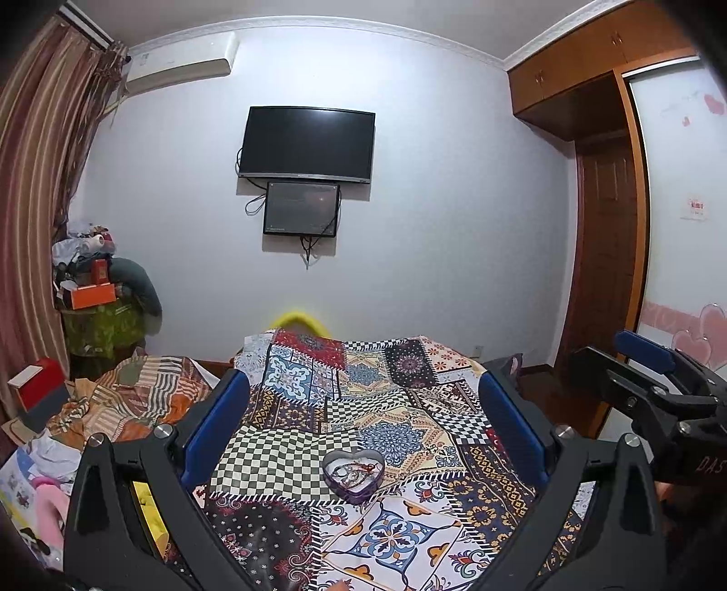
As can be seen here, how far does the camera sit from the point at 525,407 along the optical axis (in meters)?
0.086

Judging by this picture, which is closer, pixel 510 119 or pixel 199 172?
pixel 199 172

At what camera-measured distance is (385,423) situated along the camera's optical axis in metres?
0.542

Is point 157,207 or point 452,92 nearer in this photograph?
point 157,207

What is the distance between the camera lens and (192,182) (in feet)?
4.355

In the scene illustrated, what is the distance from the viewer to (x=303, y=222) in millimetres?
1431

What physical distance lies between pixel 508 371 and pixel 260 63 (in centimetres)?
254.1

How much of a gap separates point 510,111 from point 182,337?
2.790 metres

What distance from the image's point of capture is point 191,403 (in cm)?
80.2

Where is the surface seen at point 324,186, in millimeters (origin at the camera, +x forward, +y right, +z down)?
(1411, -215, -571)

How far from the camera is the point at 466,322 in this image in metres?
1.807

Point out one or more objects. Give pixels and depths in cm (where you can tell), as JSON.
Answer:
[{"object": "rumpled striped orange blanket", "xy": [136, 400], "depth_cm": 69.5}, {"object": "patchwork-quilted bed", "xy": [409, 409], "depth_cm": 58.1}, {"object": "brown wooden wardrobe door", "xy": [605, 273]}, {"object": "purple heart-shaped tin", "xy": [353, 473], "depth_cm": 37.9}, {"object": "cluttered green-draped stand", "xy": [102, 328]}]

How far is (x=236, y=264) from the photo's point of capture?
147.5 cm

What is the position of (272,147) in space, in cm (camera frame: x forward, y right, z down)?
(131.7, -50.0, -79.1)

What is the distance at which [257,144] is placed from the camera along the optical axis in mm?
1298

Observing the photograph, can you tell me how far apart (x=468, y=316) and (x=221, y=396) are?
6.137 feet

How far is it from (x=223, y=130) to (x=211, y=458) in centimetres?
177.4

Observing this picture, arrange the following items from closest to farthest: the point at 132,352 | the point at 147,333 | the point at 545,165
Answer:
1. the point at 132,352
2. the point at 147,333
3. the point at 545,165
